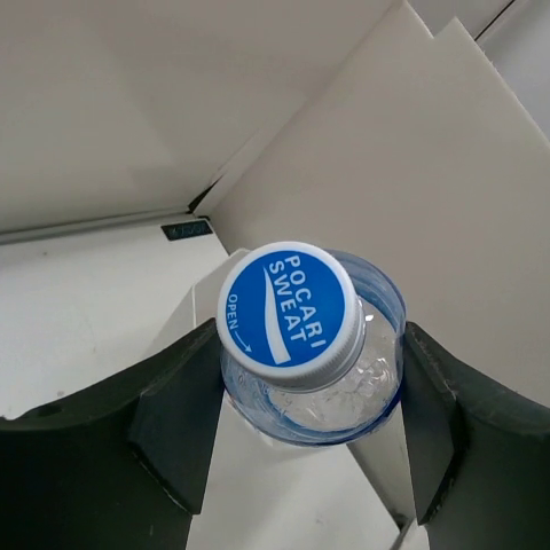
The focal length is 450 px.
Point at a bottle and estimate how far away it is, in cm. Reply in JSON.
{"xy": [312, 317], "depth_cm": 10.4}
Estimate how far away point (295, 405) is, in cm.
12.0
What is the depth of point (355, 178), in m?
0.76
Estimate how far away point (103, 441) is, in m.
0.07
